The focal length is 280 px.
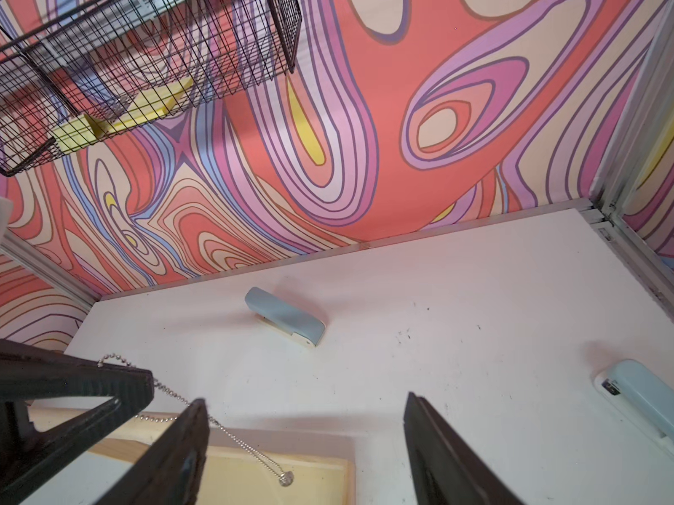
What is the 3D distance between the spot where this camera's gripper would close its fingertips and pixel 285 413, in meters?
0.379

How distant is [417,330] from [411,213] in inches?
8.78

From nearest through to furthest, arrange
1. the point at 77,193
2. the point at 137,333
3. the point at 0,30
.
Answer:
1. the point at 0,30
2. the point at 77,193
3. the point at 137,333

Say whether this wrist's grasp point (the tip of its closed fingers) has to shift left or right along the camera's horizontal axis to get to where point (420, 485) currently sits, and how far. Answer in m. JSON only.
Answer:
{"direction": "right", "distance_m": 0.033}

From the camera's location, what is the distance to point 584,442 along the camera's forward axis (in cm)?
33.1

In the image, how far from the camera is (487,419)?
0.363m

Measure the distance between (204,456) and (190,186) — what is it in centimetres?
53.7

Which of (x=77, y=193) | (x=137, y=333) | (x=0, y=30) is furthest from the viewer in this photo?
(x=137, y=333)

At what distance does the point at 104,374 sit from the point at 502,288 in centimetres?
49.7

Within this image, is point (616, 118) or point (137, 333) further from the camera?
point (137, 333)

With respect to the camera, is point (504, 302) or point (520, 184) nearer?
point (504, 302)

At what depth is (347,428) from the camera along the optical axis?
1.288 ft

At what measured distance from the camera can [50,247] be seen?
2.070ft

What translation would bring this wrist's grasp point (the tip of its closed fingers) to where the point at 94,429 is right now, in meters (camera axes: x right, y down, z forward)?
(-0.117, 0.035, 0.040)

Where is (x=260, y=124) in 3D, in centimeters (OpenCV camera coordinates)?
(-12.8, -19.7, 45.4)

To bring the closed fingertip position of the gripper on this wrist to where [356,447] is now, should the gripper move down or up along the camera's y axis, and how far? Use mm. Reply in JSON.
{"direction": "down", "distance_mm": 188}

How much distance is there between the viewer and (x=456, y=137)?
18.82 inches

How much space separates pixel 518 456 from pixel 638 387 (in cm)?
13.3

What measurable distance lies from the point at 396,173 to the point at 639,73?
1.072 ft

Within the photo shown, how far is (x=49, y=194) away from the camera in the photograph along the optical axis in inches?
20.91

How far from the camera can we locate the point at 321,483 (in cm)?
35.7

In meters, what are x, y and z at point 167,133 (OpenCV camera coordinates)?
(-0.292, -0.190, 0.458)

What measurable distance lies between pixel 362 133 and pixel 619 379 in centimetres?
42.3

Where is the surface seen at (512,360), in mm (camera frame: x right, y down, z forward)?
(228, 133, 398)

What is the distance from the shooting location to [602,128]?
47.1 cm

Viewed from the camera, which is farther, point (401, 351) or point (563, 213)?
point (563, 213)

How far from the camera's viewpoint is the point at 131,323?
633 millimetres
